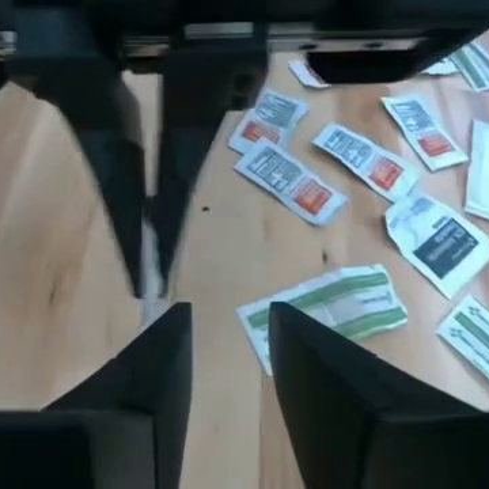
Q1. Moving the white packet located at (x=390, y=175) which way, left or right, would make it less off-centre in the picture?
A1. left

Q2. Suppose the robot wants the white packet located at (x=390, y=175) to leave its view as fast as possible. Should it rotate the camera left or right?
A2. left

